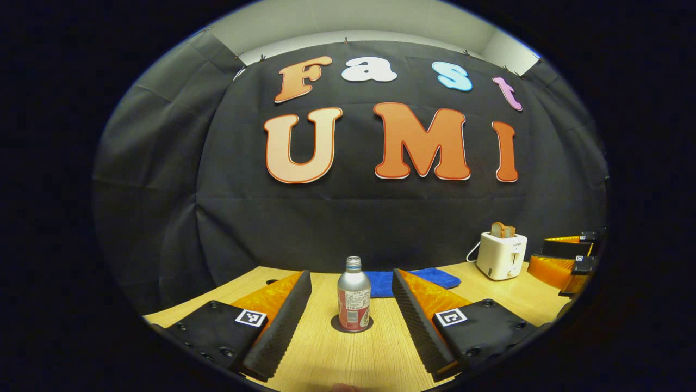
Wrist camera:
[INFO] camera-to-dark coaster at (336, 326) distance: 0.309 m.
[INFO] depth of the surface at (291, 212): 0.610 m.
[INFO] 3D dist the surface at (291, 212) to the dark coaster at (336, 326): 0.454 m.
